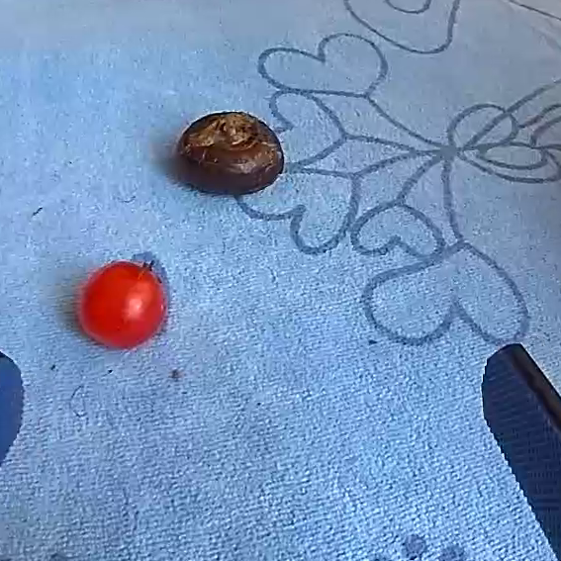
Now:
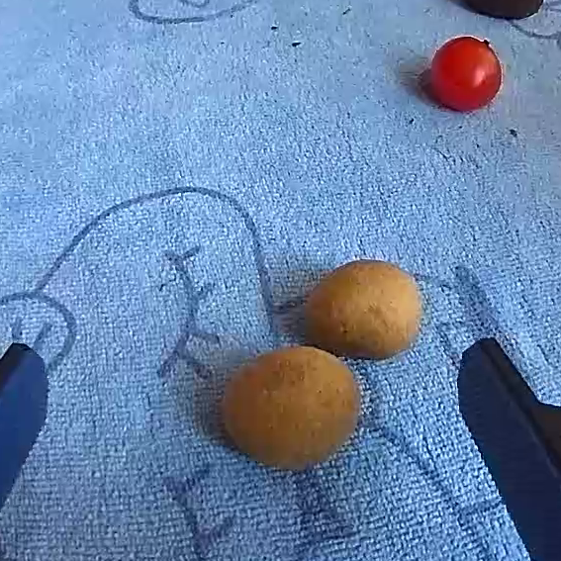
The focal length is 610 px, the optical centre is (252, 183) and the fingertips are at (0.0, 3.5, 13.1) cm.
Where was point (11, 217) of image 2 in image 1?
out of view
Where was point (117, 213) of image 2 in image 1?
out of view
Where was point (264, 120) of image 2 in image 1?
out of view
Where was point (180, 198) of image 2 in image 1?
out of view
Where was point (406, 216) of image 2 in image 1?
[12, 491]
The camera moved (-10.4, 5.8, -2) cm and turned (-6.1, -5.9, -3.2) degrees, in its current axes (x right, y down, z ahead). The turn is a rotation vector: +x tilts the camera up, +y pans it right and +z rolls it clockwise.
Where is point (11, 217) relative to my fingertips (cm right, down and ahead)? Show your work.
Same point in image 1: out of view, so can't triangulate
Depth by eye: about 17.5 cm
Right of the camera: about -7.3 cm
Down from the camera: about 1.0 cm
Offset = (right, down, depth) - fingertips = (-7.3, 1.0, 17.5) - (0.0, 3.5, 13.1) = (-7.3, -2.5, 4.4) cm
Between the fingers? no
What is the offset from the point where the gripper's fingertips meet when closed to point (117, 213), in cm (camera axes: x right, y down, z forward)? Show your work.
Same point in image 1: out of view, so can't triangulate
Depth by eye: about 17.8 cm
Right of the camera = (x - centre x) * depth / focal length = (117 - 252) * 17.8 / 610 = -3.9 cm
Down from the camera = (y - centre y) * depth / focal length = (213 - 183) * 17.8 / 610 = 0.9 cm
Offset = (right, down, depth) - fingertips = (-3.9, 0.9, 17.8) - (0.0, 3.5, 13.1) = (-3.9, -2.6, 4.7) cm
Between the fingers? no
